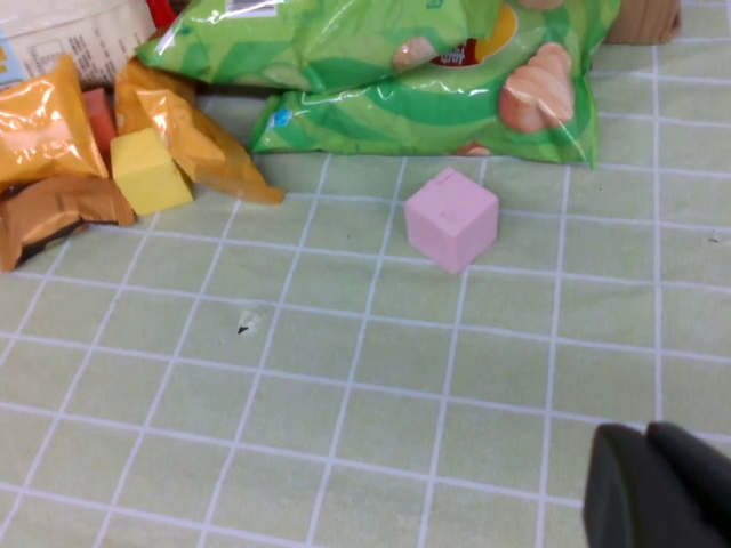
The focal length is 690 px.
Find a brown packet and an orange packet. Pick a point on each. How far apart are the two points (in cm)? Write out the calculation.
Brown packet: pixel (43, 211), depth ≈ 40.7 cm
Orange packet: pixel (153, 99), depth ≈ 39.1 cm
Offset in the image plane ≈ 9.2 cm
Depth offset = 40.7 - 39.1 = 1.6 cm
Straight-line distance = √(offset in the image plane² + depth offset²) = √(9.2² + 1.6²) = 9.3 cm
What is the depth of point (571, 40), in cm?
39.1
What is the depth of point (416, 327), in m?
0.36
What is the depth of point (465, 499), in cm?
30.5
